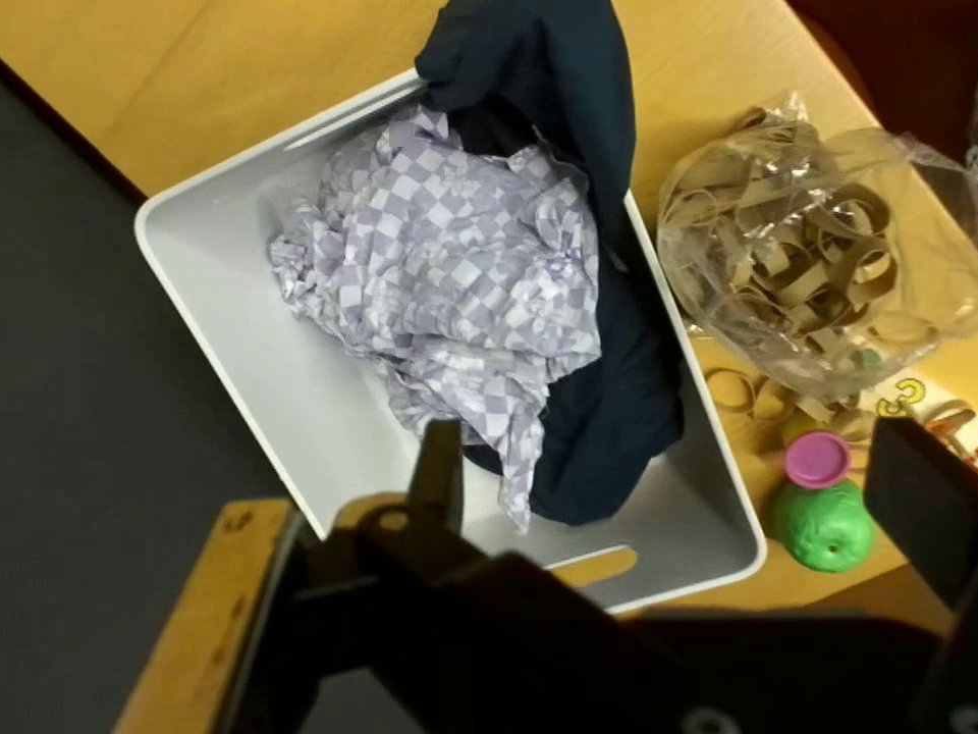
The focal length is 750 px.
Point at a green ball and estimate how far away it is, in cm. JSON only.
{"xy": [824, 528], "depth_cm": 59.3}
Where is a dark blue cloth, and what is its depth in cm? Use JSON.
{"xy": [521, 62], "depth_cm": 39.9}
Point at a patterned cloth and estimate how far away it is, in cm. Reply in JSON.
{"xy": [439, 261], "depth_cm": 47.2}
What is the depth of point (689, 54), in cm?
52.7
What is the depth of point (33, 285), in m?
0.512
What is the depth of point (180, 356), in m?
0.566
